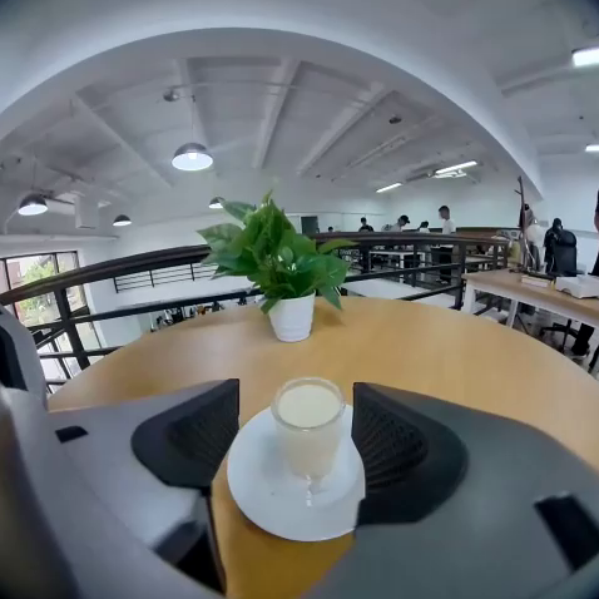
Quick check: width of the white pot?
a) 36 millimeters
b) 17 millimeters
c) 79 millimeters
d) 8 millimeters
c

Which is at less depth: the white pot or the cup?
a) the white pot
b) the cup
b

How far do you reckon the white pot at [291, 316] is from the cup at [302, 440]?
a) 254 millimeters
b) 428 millimeters
a

